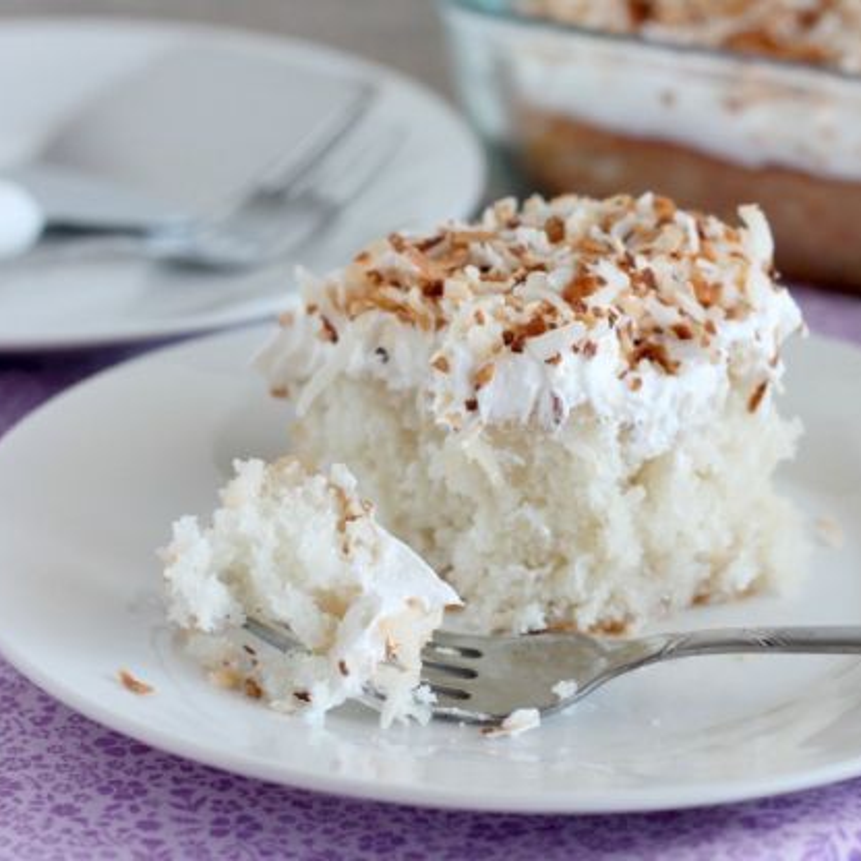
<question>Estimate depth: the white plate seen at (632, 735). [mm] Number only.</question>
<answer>433</answer>
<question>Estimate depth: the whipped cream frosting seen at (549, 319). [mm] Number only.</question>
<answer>452</answer>
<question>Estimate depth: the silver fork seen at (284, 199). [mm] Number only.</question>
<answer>633</answer>
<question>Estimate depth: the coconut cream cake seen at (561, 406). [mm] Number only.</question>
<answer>451</answer>
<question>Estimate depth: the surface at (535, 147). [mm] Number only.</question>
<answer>657</answer>
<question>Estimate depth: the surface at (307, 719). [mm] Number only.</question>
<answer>424</answer>
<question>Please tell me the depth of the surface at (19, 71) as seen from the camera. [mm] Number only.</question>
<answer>709</answer>
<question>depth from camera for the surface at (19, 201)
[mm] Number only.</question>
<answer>600</answer>
